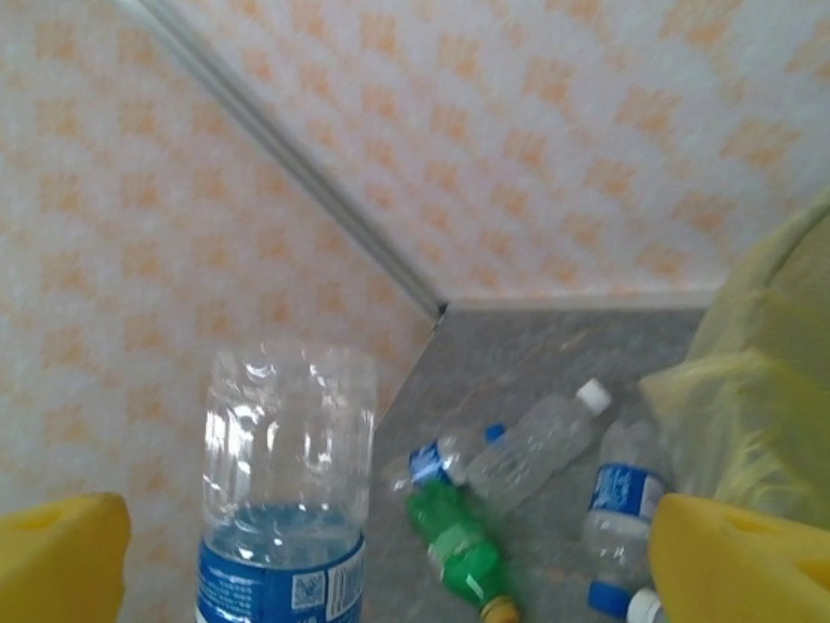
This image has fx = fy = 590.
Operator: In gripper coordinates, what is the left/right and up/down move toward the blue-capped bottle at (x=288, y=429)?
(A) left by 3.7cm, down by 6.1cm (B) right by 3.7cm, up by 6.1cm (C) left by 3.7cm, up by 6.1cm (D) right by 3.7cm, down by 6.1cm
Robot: (A)
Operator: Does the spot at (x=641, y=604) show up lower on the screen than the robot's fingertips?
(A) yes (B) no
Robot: (A)
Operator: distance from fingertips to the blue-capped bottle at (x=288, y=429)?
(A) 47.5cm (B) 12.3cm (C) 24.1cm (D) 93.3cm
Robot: (B)
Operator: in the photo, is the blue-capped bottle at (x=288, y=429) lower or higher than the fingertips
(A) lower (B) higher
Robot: (B)
